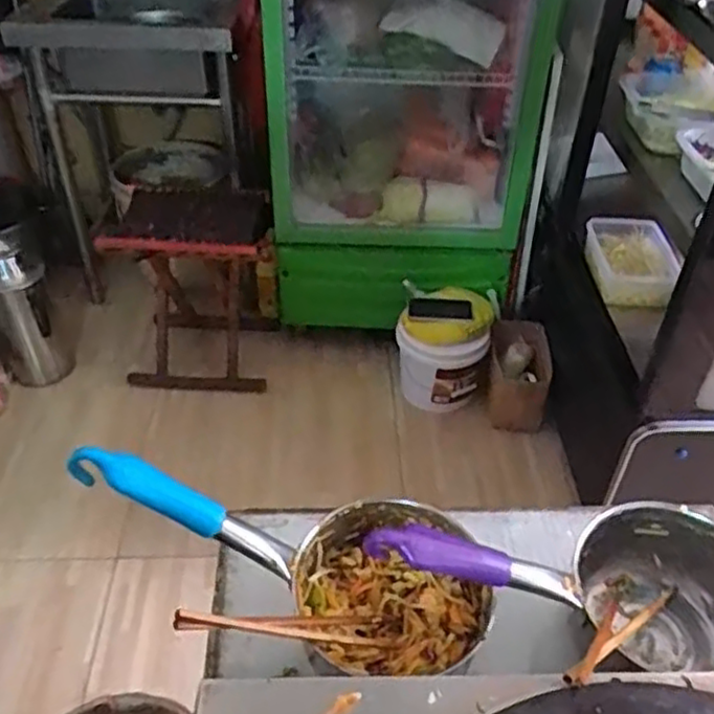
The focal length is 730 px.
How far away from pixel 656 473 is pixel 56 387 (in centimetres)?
138.0

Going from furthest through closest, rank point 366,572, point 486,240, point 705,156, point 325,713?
point 486,240 → point 705,156 → point 366,572 → point 325,713

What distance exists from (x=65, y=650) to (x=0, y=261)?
823mm

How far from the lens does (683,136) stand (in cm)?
127.0

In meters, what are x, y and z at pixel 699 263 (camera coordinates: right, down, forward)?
(0.493, -0.135, 1.049)

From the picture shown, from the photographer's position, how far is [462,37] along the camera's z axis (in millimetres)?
1585

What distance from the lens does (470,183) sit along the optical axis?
200.7 centimetres

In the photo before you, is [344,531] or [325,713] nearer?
[325,713]

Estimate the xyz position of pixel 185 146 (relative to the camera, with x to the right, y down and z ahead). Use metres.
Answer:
(-0.465, -0.573, 1.983)

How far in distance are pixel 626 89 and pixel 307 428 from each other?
1072mm

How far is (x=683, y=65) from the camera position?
148.1 cm

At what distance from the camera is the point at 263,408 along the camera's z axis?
5.996 feet

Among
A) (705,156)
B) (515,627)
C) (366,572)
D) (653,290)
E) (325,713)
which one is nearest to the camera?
(325,713)

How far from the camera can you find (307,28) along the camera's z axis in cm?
154.5

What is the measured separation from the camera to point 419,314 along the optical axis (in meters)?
1.715

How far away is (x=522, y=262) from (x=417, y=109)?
451mm

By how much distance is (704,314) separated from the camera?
43.11 inches

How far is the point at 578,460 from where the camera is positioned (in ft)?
5.603

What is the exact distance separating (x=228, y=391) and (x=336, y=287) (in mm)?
396

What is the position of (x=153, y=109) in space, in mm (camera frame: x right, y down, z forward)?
(-492, -598, 1763)

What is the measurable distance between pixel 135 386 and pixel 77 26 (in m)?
0.810

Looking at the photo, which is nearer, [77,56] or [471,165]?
[77,56]

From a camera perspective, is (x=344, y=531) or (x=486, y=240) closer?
(x=344, y=531)
